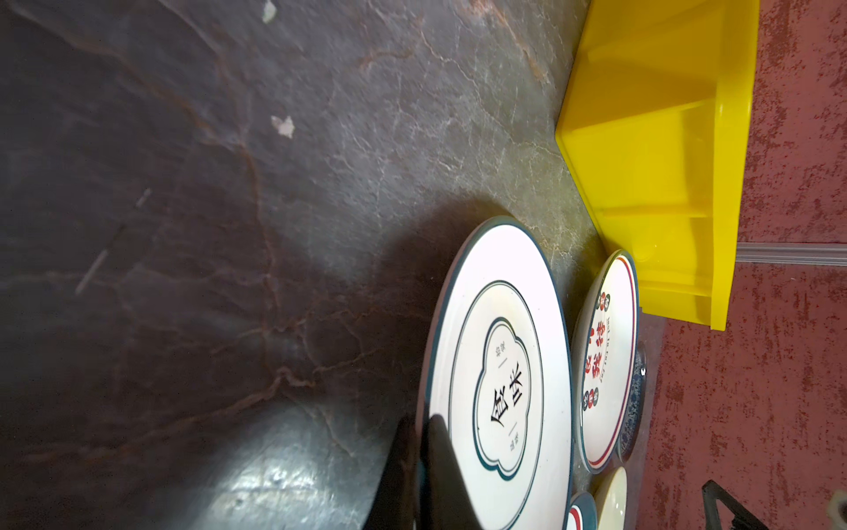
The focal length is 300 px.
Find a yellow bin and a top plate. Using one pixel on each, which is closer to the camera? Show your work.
Yellow bin: pixel (654, 120), depth ~ 17.2 cm
Top plate: pixel (607, 324), depth ~ 33.6 cm
Depths: 17.2 < 33.6
Closer to the camera: yellow bin
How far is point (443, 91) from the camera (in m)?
0.138
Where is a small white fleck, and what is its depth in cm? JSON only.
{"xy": [283, 127], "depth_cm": 9.1}
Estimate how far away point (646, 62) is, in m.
0.186
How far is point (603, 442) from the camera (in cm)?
31.5
